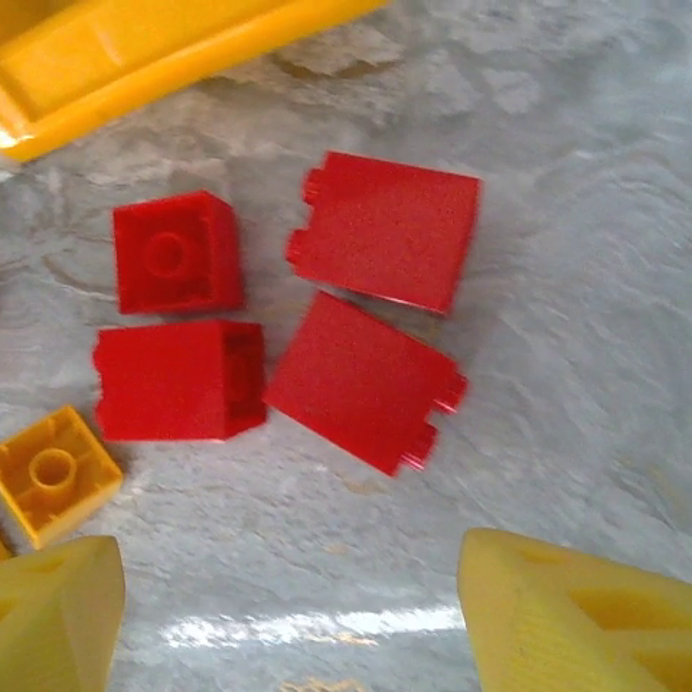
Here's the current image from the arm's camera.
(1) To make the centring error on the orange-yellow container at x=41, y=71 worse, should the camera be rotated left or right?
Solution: right
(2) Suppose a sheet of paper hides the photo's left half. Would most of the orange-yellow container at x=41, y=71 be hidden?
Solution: yes
